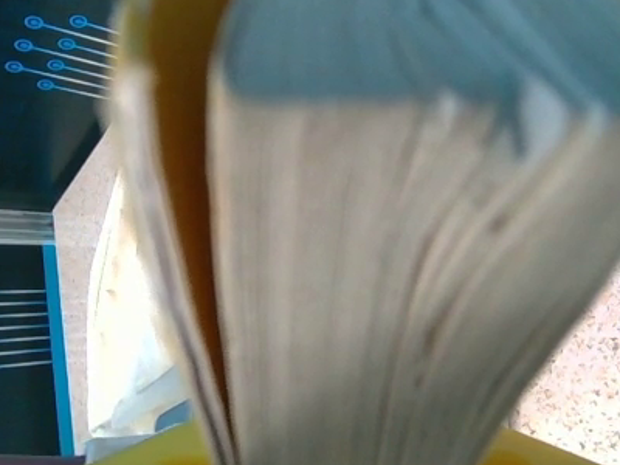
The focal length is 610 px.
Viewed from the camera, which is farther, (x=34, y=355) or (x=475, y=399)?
(x=34, y=355)

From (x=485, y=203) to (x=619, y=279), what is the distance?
10.33 inches

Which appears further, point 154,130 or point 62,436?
point 62,436

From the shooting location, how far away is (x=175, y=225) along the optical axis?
5.4 cm

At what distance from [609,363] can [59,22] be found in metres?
0.600

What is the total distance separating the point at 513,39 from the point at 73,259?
2.826ft

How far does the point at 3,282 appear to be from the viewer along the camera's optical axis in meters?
0.917

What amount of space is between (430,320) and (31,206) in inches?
38.82

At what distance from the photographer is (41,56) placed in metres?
0.664

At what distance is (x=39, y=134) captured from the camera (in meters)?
0.783

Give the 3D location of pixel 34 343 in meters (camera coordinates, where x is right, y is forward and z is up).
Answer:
(-0.402, 0.908, -0.161)

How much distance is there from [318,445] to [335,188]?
2.4cm

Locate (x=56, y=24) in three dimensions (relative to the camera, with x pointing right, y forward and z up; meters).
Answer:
(-0.265, 0.629, 0.218)

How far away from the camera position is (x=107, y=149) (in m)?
0.771

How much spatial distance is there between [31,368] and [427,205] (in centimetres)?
95.3

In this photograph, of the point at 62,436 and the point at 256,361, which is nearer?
the point at 256,361

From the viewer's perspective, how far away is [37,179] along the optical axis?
2.874ft

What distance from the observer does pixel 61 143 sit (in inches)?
31.99

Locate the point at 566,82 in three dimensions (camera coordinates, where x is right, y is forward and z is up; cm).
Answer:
(2.2, 5.1, 1.3)

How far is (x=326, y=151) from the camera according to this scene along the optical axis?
0.163ft

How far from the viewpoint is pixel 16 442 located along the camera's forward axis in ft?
2.751
